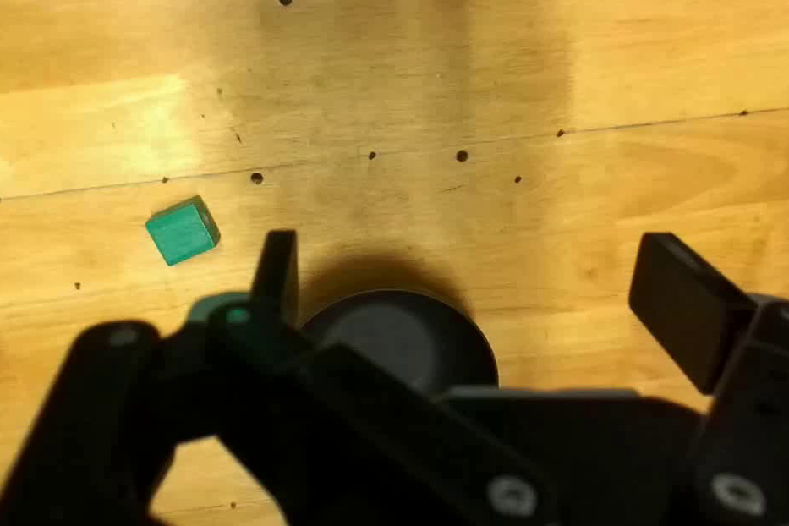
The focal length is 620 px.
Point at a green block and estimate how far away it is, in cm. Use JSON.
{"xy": [183, 231], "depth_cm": 47.2}
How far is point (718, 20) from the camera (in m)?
0.47
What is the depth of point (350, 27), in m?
0.46
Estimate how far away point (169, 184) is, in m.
0.48
